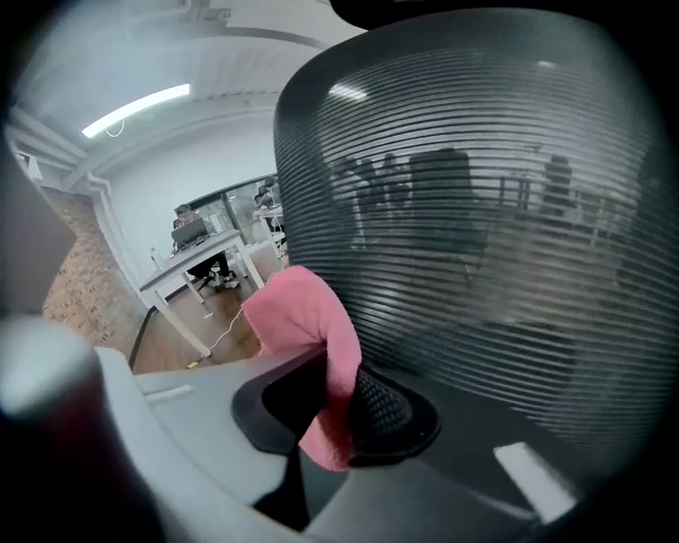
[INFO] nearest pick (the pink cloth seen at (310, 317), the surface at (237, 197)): The pink cloth seen at (310, 317).
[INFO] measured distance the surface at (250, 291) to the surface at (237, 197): 2.15m.
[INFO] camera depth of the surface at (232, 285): 1.90m.
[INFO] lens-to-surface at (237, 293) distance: 1.78m.
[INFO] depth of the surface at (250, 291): 1.76m.
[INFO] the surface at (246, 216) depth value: 2.95m.
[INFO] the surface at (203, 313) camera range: 1.55m.
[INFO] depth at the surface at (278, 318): 0.11m.
